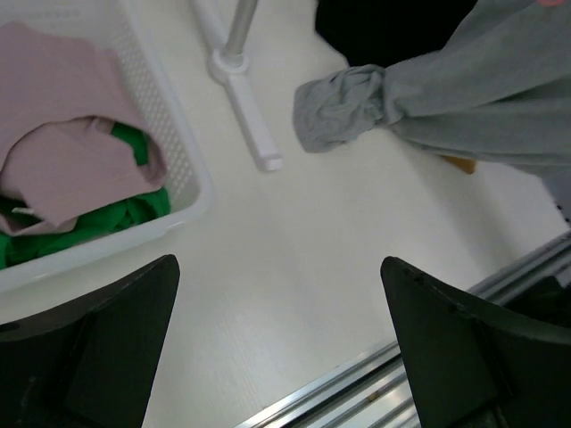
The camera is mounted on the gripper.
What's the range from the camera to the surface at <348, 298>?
0.473 m
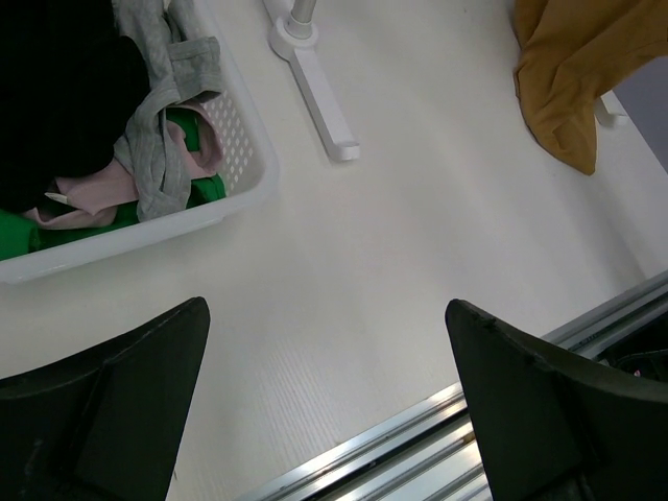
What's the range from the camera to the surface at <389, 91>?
0.545 m
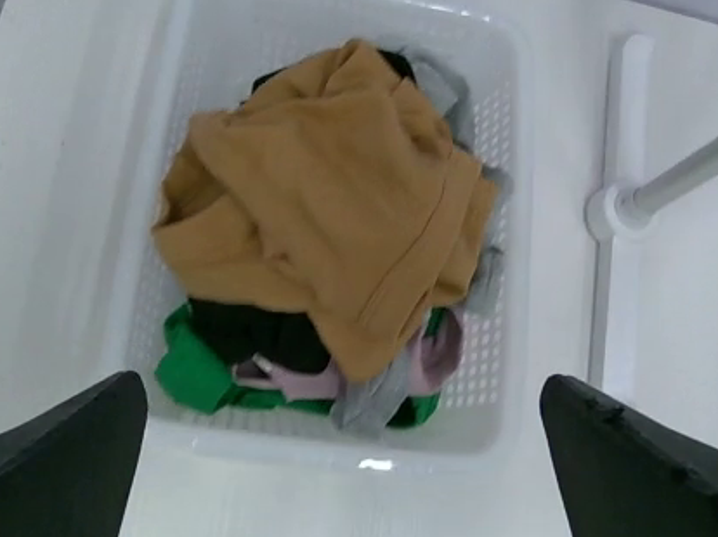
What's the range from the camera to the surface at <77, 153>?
0.537 m
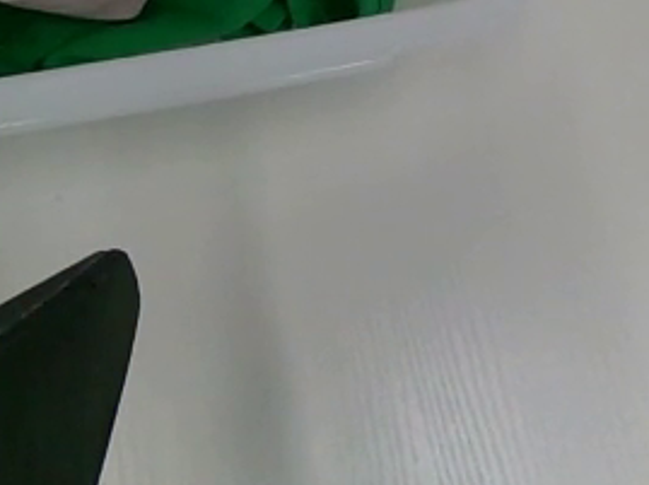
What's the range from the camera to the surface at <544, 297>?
0.391 m
